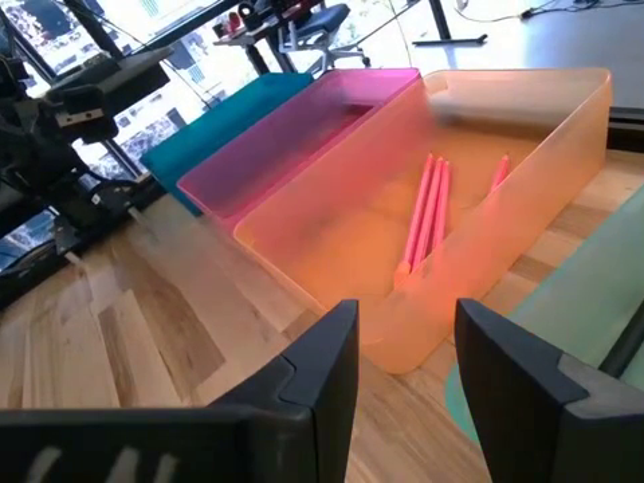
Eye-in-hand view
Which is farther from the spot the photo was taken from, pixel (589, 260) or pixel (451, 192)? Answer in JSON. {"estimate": "pixel (451, 192)"}
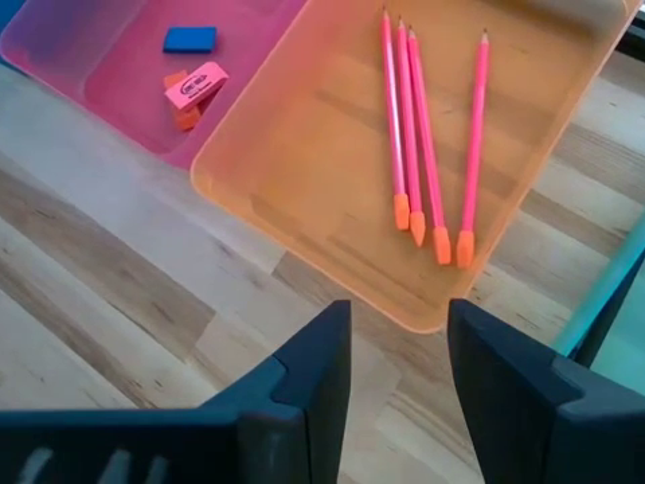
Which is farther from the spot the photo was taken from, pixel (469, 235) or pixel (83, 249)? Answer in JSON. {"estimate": "pixel (83, 249)"}
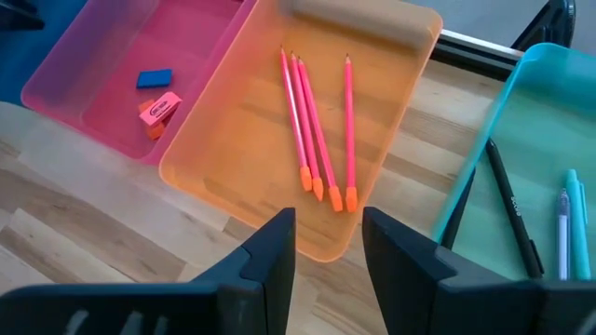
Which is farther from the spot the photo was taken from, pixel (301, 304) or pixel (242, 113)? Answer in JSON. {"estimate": "pixel (242, 113)"}
